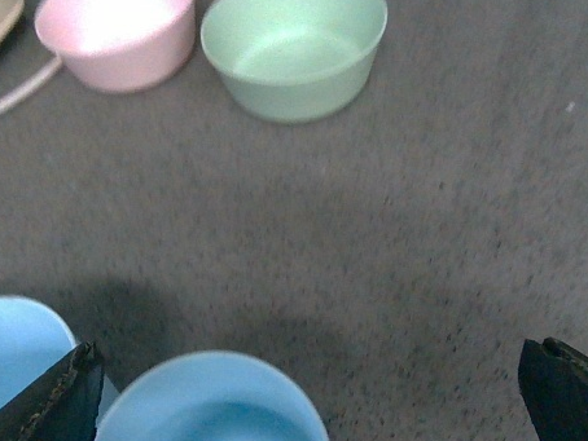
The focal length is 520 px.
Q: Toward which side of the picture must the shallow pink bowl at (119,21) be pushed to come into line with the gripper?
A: Right
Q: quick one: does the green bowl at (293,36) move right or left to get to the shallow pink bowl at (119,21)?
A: Left
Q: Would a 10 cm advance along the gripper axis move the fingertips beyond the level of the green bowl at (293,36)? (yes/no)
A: No
